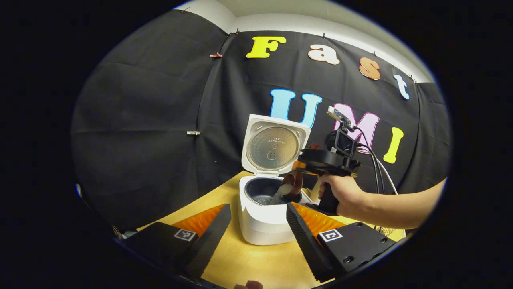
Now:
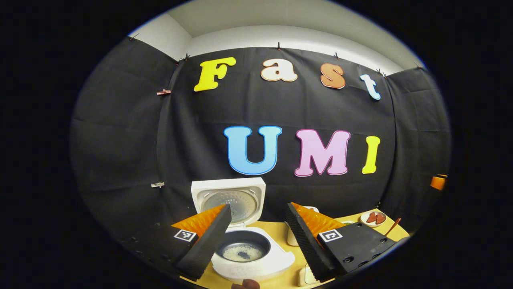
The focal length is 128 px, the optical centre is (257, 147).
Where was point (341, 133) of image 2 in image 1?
[372, 116]
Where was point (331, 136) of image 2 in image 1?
[363, 115]
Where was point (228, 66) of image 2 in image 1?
[279, 43]
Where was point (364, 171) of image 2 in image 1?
[385, 158]
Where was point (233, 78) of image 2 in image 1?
[283, 52]
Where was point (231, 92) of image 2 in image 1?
[280, 62]
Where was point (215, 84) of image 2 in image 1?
[267, 54]
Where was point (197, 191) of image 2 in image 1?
[254, 121]
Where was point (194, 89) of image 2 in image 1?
[247, 55]
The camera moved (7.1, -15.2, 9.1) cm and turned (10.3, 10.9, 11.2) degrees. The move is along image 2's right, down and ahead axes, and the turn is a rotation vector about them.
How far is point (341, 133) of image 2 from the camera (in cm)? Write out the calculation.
In image 1: (372, 116)
Lens distortion: too large to triangulate
Depth: about 65.4 cm
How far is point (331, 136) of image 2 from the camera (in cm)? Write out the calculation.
In image 1: (363, 115)
Lens distortion: too large to triangulate
Depth: about 66.6 cm
